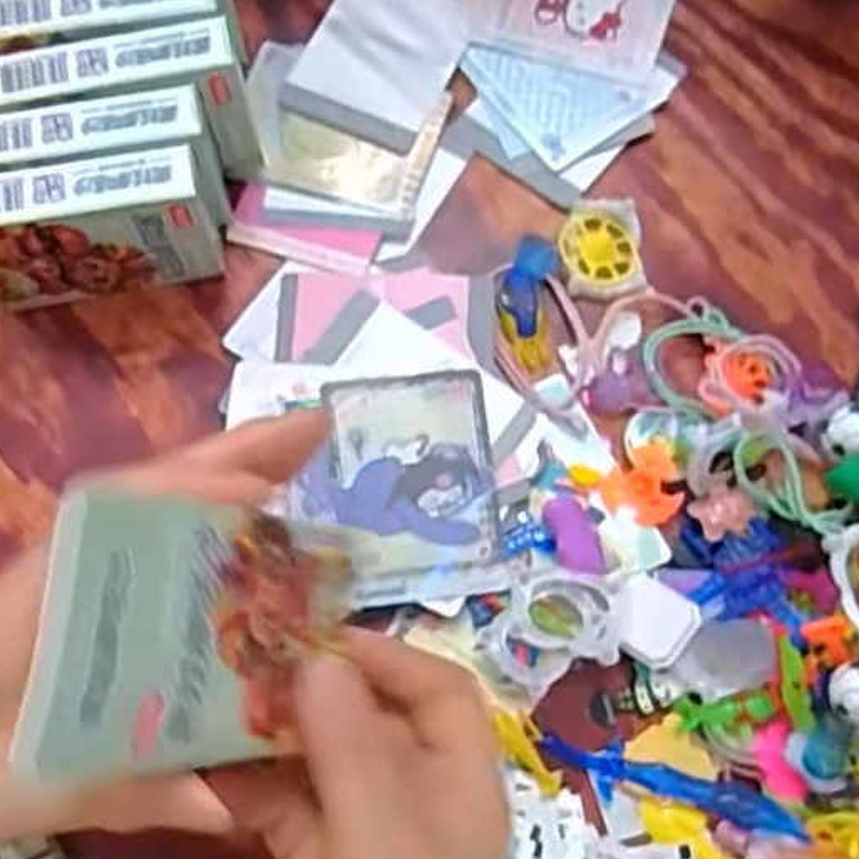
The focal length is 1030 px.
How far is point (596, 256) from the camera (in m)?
0.419
